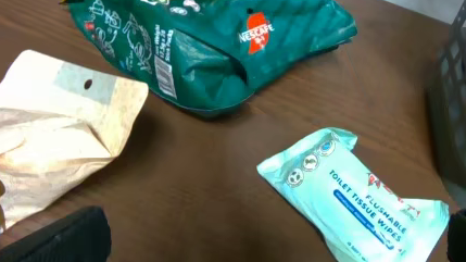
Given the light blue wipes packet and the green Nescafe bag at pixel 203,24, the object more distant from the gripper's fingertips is the green Nescafe bag.
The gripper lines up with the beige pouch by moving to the left.
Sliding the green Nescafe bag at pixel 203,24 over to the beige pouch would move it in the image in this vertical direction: down.
